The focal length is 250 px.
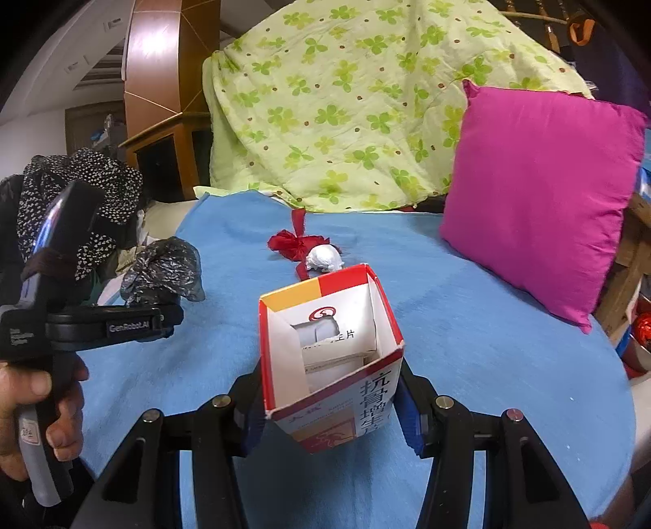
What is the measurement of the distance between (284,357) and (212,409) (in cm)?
3.4

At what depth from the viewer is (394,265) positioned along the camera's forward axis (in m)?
0.418

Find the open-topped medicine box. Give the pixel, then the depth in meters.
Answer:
(332, 358), 0.114 meters

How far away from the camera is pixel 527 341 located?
250 millimetres

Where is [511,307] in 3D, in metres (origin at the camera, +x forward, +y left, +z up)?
(0.306, -0.275, -0.031)

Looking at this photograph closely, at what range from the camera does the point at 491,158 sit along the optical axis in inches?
12.02

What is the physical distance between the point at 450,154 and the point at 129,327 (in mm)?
829

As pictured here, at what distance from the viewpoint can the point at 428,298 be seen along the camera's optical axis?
1.096ft

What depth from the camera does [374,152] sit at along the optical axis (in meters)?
0.806

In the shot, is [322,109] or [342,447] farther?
[322,109]

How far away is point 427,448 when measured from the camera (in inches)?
2.37

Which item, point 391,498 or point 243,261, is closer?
point 391,498

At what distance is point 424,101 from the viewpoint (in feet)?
1.982

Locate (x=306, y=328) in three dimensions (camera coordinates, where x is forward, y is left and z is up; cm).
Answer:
(10.6, 1.0, -1.8)

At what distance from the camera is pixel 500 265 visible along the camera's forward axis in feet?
1.140

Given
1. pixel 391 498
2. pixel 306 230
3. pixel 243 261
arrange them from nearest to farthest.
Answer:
pixel 391 498 → pixel 243 261 → pixel 306 230

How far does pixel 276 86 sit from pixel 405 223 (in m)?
0.784

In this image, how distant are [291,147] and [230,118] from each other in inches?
11.64
